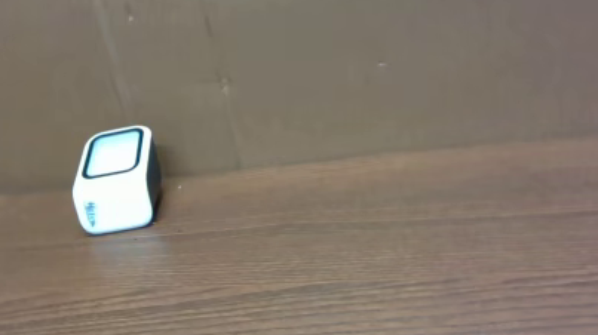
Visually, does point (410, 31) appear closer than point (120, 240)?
No

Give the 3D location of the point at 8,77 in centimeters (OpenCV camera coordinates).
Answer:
(-41.4, -12.9, 63.9)

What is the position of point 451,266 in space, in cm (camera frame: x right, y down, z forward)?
(12.2, 8.0, 40.6)

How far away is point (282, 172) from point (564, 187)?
30.3cm

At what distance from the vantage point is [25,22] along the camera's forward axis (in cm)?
60.2

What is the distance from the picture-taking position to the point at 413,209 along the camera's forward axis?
0.495 metres

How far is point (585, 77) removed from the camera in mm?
573

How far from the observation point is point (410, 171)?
57.6cm

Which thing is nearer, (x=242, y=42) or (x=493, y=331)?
(x=493, y=331)

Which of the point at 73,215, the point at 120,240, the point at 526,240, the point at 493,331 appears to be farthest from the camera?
the point at 73,215

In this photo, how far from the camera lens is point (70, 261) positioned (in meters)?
0.494

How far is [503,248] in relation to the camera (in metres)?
0.420

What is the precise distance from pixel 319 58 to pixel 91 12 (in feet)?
0.968

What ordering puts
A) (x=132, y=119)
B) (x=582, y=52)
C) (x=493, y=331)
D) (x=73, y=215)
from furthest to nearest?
1. (x=132, y=119)
2. (x=73, y=215)
3. (x=582, y=52)
4. (x=493, y=331)

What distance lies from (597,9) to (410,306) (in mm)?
387

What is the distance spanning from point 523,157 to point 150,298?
1.384ft

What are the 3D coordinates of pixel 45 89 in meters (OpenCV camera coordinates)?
(-0.358, -0.111, 0.640)

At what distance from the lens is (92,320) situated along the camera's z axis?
39.6cm

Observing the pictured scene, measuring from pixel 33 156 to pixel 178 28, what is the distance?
31.7 centimetres

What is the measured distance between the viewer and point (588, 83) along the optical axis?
1.888 feet

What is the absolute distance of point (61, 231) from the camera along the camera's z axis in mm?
561

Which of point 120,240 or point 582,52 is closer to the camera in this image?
point 120,240

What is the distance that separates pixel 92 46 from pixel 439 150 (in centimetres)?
46.1
